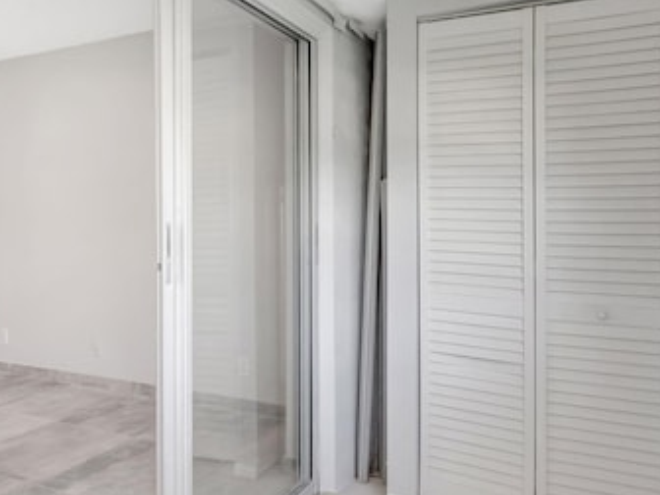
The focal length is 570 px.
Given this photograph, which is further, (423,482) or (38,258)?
(38,258)

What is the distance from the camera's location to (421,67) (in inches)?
99.3

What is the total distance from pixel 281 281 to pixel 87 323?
220 cm

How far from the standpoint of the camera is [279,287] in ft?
8.41

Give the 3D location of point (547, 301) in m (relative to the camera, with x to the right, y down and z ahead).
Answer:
(0.88, 0.21, 2.36)

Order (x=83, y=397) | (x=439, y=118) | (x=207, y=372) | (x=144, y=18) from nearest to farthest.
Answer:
(x=207, y=372) < (x=439, y=118) < (x=144, y=18) < (x=83, y=397)

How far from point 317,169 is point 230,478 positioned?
1371 millimetres

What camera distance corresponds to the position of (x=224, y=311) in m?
2.18

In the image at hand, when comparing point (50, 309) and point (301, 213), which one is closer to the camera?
point (301, 213)

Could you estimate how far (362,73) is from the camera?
3.06 m

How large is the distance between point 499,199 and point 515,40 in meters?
0.67

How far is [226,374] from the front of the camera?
220cm

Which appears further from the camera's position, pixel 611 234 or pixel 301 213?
pixel 301 213

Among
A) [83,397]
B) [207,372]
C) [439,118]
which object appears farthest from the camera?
[83,397]

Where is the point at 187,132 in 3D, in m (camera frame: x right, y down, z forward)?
(-0.47, -0.38, 1.88)

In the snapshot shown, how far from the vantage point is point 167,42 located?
1.79 metres

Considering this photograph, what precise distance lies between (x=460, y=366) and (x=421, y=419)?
313 millimetres

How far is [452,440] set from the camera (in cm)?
258

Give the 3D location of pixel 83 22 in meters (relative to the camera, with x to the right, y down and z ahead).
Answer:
(-1.50, -1.37, 3.38)

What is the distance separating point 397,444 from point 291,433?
48cm

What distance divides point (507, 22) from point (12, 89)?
3640 mm

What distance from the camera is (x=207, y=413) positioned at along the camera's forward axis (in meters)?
2.09

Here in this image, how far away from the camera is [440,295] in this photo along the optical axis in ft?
8.40
